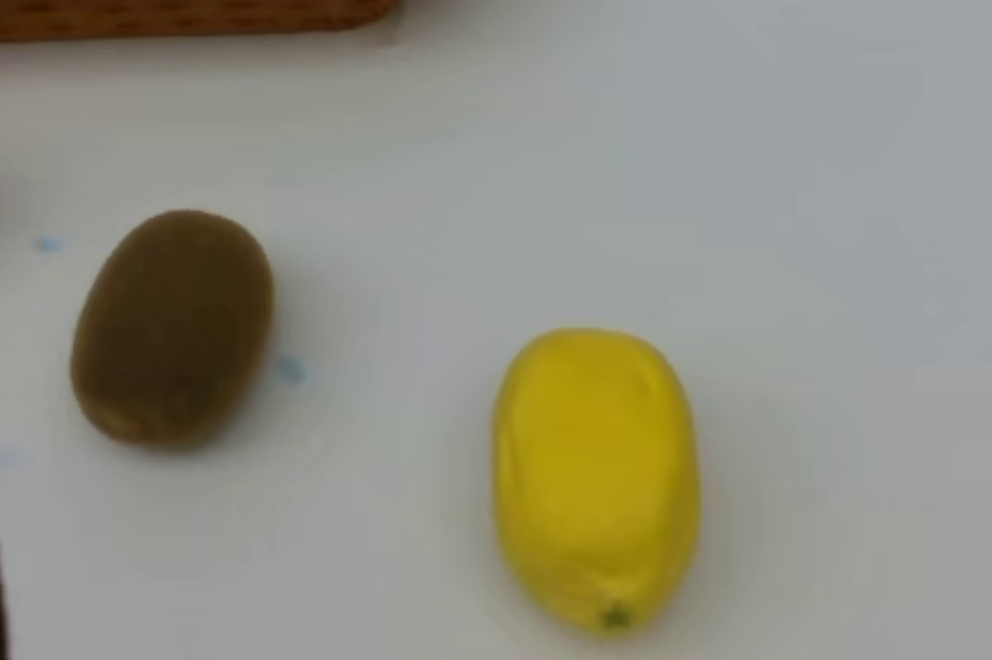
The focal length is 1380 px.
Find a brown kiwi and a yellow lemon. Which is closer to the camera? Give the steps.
Brown kiwi: at (179, 305), depth: about 41.6 cm
Yellow lemon: at (599, 503), depth: about 35.7 cm
Depths: 35.7 < 41.6
Closer to the camera: yellow lemon
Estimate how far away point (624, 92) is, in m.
0.539
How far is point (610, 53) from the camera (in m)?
0.554
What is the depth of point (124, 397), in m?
0.395
